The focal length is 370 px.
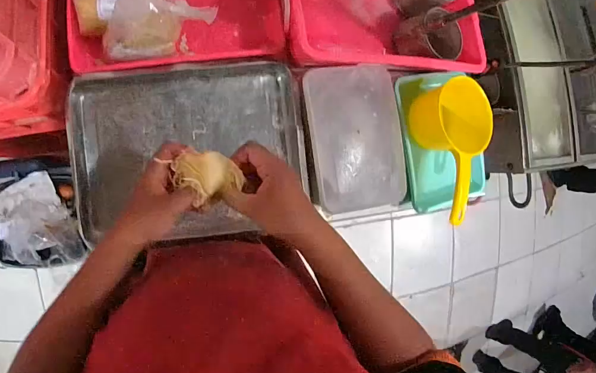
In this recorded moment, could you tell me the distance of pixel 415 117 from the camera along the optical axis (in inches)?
27.11

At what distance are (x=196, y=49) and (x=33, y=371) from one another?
54.4cm

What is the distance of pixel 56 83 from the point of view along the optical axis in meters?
0.518

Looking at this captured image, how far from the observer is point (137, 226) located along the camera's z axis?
40.1 centimetres

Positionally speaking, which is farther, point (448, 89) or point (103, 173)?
point (448, 89)

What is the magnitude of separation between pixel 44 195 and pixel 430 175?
0.985 metres

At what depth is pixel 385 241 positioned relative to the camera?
5.469 ft

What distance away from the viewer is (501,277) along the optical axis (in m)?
1.995

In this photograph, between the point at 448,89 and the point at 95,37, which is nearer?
the point at 95,37

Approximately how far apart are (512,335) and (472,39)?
7.706 ft

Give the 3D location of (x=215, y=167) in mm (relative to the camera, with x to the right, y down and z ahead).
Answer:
(-98, -23, 428)

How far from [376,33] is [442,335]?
5.964ft

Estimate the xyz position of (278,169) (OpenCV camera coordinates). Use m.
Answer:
(-0.023, -0.020, 0.436)

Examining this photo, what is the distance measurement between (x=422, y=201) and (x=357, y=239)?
930 millimetres

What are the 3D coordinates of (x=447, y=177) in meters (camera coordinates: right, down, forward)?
(0.331, -0.018, 0.754)

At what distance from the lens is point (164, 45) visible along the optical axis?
0.518 meters

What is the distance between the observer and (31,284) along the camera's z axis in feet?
4.014

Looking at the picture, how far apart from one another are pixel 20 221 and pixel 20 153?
28.2cm

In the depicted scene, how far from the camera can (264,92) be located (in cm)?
61.9

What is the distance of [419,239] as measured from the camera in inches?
68.26
